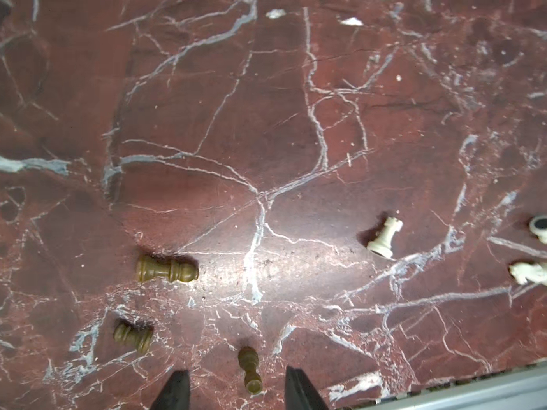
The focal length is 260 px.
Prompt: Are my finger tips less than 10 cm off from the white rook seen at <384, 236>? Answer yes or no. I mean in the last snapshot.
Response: No

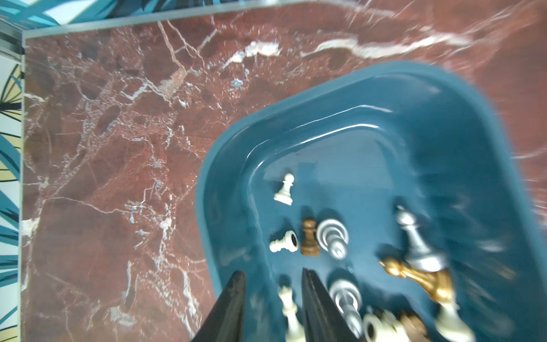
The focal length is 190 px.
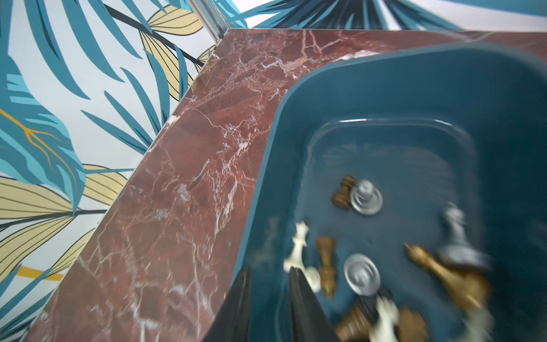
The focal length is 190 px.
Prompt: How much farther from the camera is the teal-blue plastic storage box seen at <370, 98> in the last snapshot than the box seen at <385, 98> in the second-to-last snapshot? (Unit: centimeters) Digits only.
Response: 5.7

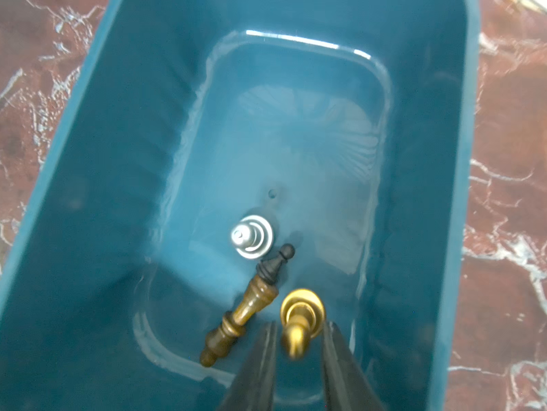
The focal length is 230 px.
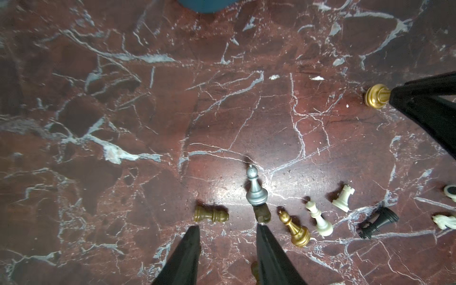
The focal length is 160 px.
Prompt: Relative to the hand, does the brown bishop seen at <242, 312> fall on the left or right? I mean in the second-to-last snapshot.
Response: left

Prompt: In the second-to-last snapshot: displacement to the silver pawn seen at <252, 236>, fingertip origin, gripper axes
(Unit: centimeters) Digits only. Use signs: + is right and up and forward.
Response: (-2.7, 1.2, 4.9)

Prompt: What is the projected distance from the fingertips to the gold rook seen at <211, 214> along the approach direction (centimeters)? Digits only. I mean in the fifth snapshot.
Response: 7.3

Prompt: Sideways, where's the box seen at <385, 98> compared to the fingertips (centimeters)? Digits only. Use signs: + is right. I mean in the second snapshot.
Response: 7.1

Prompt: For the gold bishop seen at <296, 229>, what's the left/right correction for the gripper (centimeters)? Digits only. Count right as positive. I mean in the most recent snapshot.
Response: 8.4

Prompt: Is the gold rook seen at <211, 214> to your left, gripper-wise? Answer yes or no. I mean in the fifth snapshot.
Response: Yes

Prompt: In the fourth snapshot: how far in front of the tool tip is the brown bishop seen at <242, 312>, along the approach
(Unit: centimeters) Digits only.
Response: 2.8

